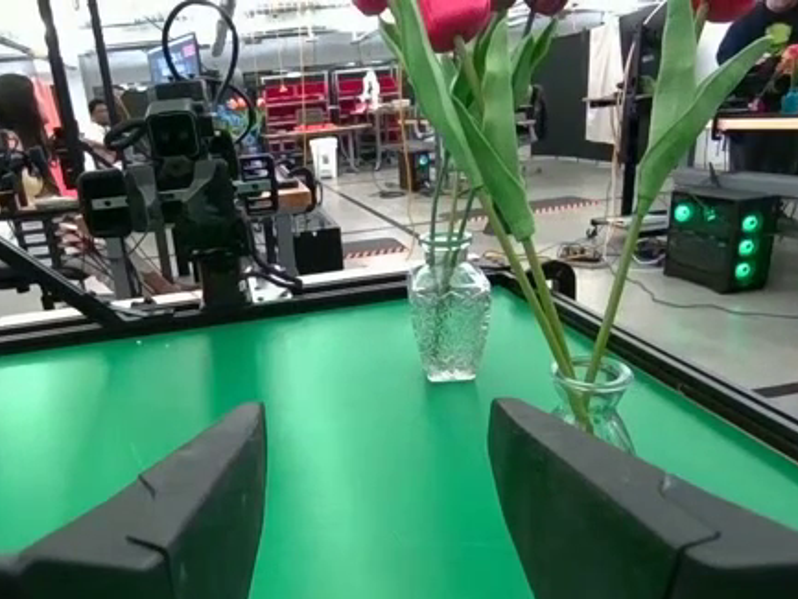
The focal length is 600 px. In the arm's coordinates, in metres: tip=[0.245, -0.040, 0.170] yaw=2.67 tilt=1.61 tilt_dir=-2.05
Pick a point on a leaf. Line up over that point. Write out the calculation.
Leaf: at (668, 150)
Going straight down, the gripper lands: below the picture
Offset right in the picture: about 0.166 m
Offset up in the picture: about 0.205 m
Picture right, in the arm's axes = (cos(yaw), sin(yaw)) = (cos(2.67), sin(2.67)) = (-0.891, 0.454)
Picture up, in the arm's axes = (-sin(yaw), cos(yaw)) = (-0.454, -0.891)
Move = offset right * picture right + offset up * picture up = 0.166 * (-0.891, 0.454) + 0.205 * (-0.454, -0.891) = (-0.241, -0.107) m
New position = tip + move = (0.245, -0.040) + (-0.241, -0.107) = (0.004, -0.147) m
Distance to move = sqrt((-0.241)^2 + (-0.107)^2) = 0.264 m
Lined up to begin with (within 0.02 m)? 0.264 >= 0.02, so no
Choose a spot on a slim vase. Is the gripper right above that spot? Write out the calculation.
Slim vase: at (446, 282)
Going straight down, the gripper lands: below the picture
Offset right in the picture: about 0.105 m
Offset up in the picture: about 0.422 m
Picture right, in the arm's axes = (cos(yaw), sin(yaw)) = (cos(2.67), sin(2.67)) = (-0.891, 0.454)
Picture up, in the arm's axes = (-sin(yaw), cos(yaw)) = (-0.454, -0.891)
Move = offset right * picture right + offset up * picture up = 0.105 * (-0.891, 0.454) + 0.422 * (-0.454, -0.891) = (-0.285, -0.328) m
New position = tip + move = (0.245, -0.040) + (-0.285, -0.328) = (-0.040, -0.368) m
Distance to move = sqrt((-0.285)^2 + (-0.328)^2) = 0.435 m
Lined up (within 0.02 m)? 0.435 >= 0.02, so no
